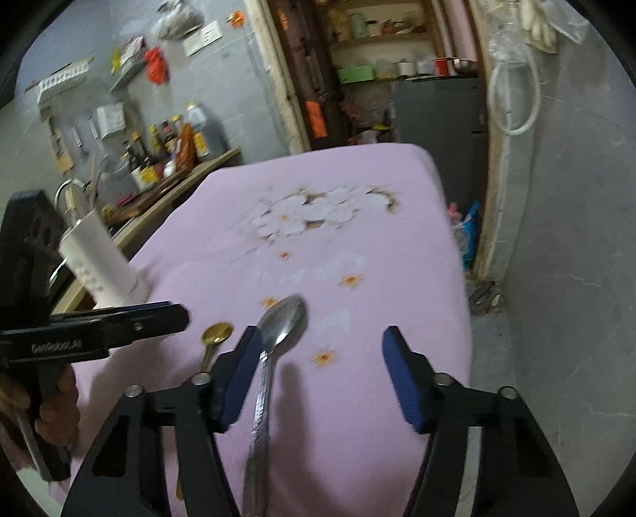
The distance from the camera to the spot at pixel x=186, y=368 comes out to 15.4 cm.
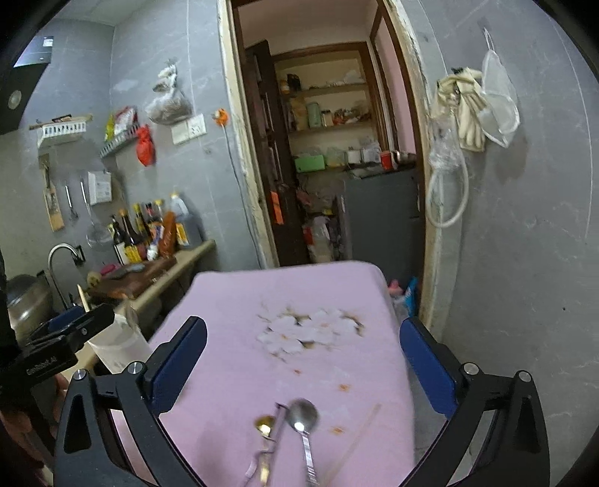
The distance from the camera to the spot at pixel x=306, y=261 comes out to 187.1 cm.
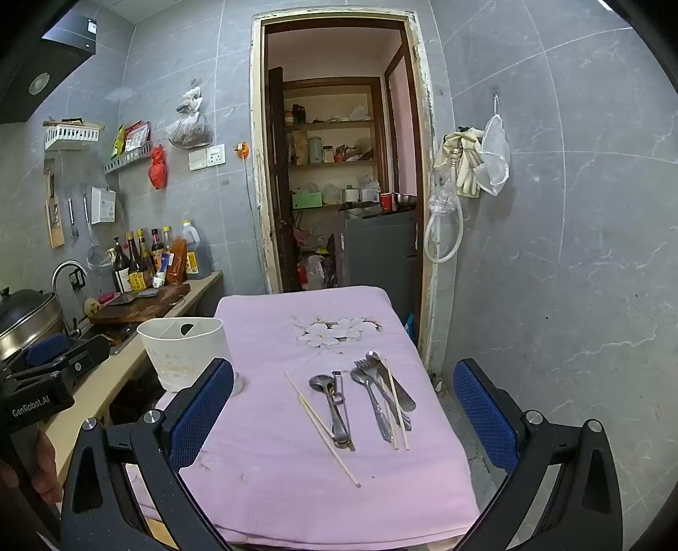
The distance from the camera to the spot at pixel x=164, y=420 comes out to 6.2 cm.
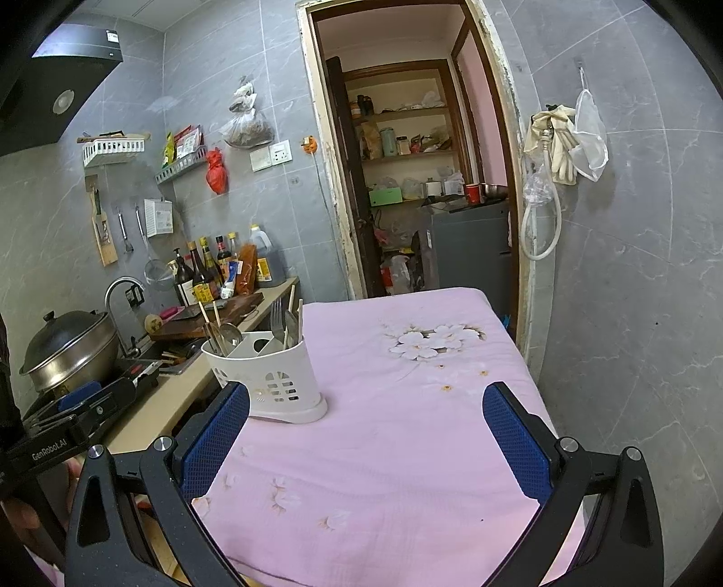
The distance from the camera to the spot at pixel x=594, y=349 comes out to 67.5 cm.
